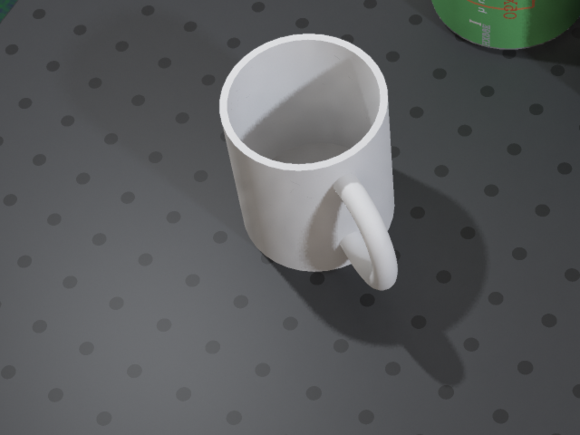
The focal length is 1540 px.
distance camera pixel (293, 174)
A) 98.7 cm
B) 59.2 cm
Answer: B) 59.2 cm
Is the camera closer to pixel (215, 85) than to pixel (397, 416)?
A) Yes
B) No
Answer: B) No
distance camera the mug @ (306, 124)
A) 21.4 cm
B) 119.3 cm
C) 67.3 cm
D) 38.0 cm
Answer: C) 67.3 cm
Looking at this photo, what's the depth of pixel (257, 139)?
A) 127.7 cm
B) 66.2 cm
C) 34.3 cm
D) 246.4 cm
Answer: B) 66.2 cm
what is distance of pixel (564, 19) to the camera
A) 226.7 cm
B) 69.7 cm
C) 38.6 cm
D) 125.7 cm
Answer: B) 69.7 cm
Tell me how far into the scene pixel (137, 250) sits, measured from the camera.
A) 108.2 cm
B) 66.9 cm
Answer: B) 66.9 cm
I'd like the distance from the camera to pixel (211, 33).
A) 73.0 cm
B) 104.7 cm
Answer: A) 73.0 cm
